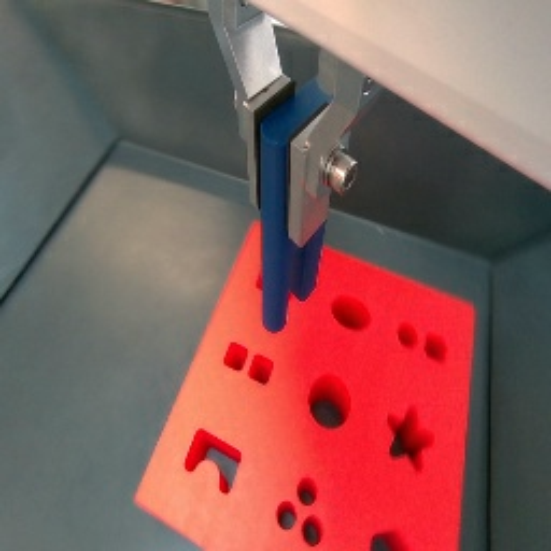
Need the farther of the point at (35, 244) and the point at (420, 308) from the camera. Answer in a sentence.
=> Measured from the camera, the farther of the point at (35, 244) and the point at (420, 308) is the point at (35, 244).
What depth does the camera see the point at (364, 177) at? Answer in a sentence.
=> The distance from the camera to the point at (364, 177) is 402 mm.
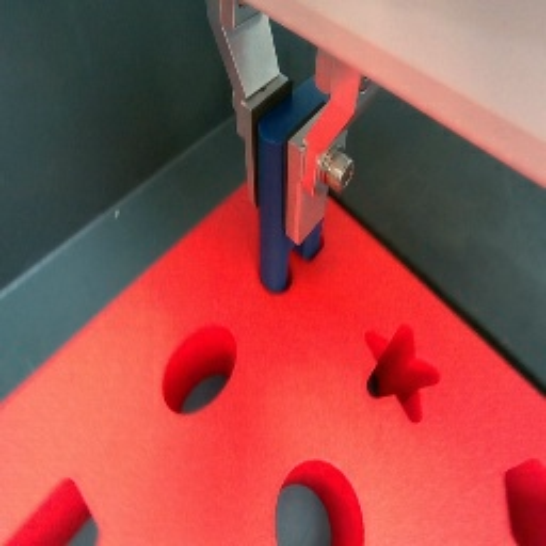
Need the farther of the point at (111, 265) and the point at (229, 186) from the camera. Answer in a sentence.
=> Measured from the camera, the farther of the point at (111, 265) and the point at (229, 186) is the point at (229, 186).
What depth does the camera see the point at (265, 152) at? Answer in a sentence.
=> The distance from the camera to the point at (265, 152) is 121 mm.
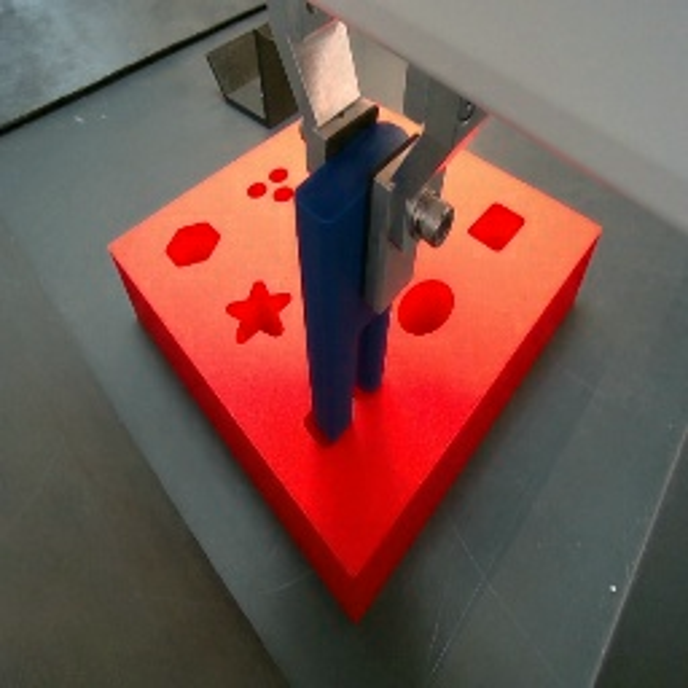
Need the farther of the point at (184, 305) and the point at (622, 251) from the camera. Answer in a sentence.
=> Measured from the camera, the farther of the point at (184, 305) and the point at (622, 251) is the point at (622, 251).
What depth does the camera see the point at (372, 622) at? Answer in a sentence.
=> The distance from the camera to the point at (372, 622) is 200 mm.
